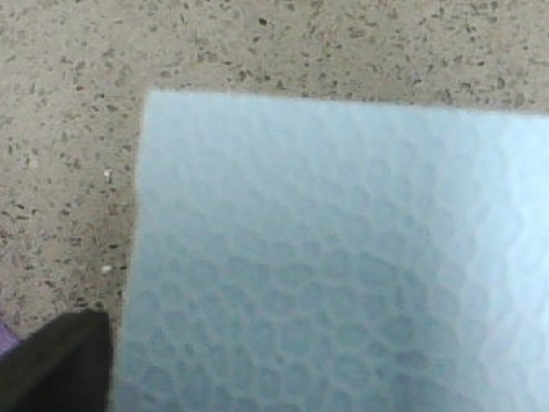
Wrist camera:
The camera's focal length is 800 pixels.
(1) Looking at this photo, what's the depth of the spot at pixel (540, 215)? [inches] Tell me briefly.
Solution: Estimated at 3.6 inches.
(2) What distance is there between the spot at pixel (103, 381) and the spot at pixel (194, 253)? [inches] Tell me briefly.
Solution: Close to 0.8 inches.
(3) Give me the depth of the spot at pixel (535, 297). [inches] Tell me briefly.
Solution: About 3.6 inches from the camera.
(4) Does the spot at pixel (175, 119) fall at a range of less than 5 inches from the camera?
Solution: yes
